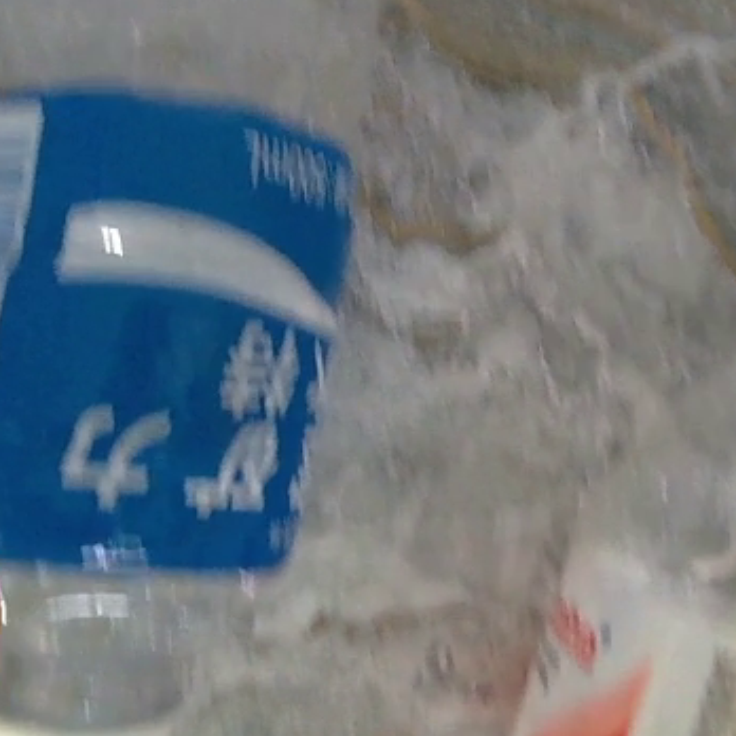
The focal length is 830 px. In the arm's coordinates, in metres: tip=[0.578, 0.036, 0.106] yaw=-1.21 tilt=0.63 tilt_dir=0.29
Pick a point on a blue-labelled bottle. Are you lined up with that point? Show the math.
Blue-labelled bottle: at (138, 333)
Where the gripper would land, going straight down: (361, 520)
Offset right in the picture ≈ -0.031 m
Offset up in the picture ≈ 0.031 m
Picture right, in the arm's axes = (cos(yaw), sin(yaw)) = (cos(-1.21), sin(-1.21)) = (0.353, -0.936)
Picture up, in the arm's axes = (-sin(yaw), cos(yaw)) = (0.936, 0.353)
Move = offset right × picture right + offset up × picture up = -0.031 × (0.353, -0.936) + 0.031 × (0.936, 0.353) = (0.018, 0.040) m
Target = tip + move = (0.578, 0.036) + (0.018, 0.040) = (0.596, 0.076) m
Length of the move = √(0.018² + 0.040²) = 0.044 m
Lined up (within 0.02 m)? 0.044 ≥ 0.02, so no
